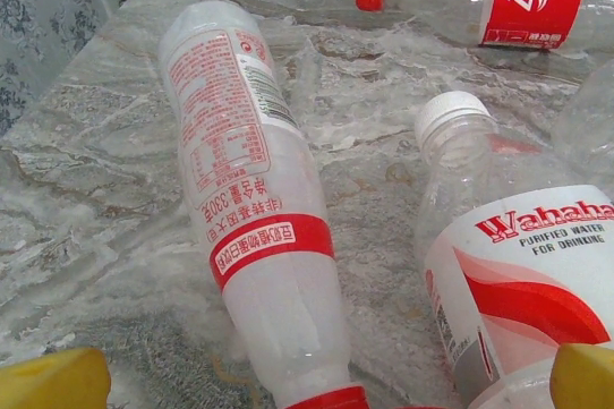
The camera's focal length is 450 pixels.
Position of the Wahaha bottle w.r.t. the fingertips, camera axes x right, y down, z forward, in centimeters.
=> (5.6, -1.2, 2.0)
